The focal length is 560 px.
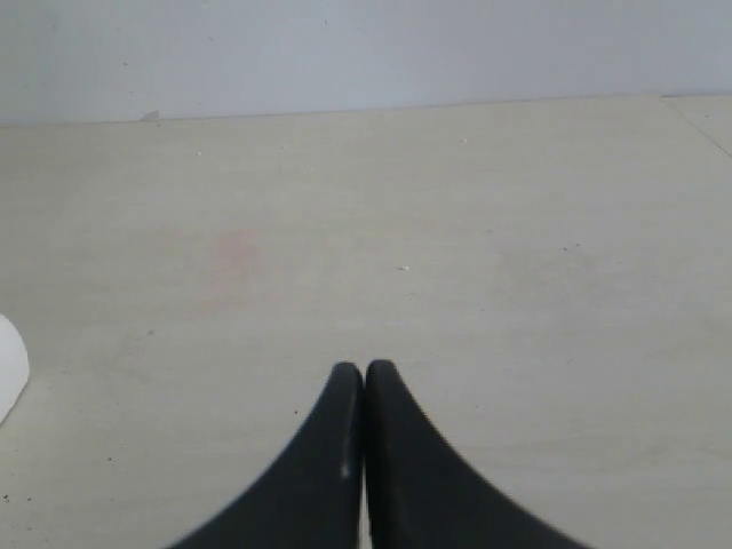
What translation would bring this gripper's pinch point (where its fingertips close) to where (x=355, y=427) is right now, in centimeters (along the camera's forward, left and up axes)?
(-3.0, 0.1, 0.4)

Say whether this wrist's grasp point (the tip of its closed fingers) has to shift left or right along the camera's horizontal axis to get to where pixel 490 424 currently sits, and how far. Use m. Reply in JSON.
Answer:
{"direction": "right", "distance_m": 0.071}

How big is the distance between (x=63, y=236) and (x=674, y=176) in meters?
0.55

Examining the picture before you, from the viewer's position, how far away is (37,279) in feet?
1.45

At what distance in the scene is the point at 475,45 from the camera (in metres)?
0.62

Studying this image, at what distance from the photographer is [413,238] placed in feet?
1.51

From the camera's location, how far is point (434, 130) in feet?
2.05

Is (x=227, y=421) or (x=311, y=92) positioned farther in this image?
(x=311, y=92)

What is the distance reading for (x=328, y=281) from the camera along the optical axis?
42.3 cm

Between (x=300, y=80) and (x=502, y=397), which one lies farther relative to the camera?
(x=300, y=80)

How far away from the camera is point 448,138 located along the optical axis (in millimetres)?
606

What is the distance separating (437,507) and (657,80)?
705 millimetres

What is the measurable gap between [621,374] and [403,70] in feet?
1.39

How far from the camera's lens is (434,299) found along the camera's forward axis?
40.1 cm

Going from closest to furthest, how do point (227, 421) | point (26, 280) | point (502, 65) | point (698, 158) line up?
point (227, 421), point (26, 280), point (698, 158), point (502, 65)

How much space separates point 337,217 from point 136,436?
0.788 ft

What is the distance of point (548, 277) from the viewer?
1.362 feet

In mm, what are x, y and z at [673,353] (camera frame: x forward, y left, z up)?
(353, -191, -64)

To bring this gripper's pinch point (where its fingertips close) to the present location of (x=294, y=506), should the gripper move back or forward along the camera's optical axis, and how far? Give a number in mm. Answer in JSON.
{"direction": "back", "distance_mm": 53}

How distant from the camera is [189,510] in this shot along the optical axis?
0.29m

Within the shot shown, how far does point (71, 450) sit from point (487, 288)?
281 millimetres

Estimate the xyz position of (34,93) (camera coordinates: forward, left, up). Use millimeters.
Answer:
(657, 380, 182)

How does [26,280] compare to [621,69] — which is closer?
[26,280]

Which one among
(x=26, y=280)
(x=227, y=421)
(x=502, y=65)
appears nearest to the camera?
(x=227, y=421)

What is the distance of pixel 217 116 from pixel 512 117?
1.131ft

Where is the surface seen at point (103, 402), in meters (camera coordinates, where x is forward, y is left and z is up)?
(0.344, 0.158, -0.091)

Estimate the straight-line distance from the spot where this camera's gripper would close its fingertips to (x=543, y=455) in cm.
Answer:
21.8
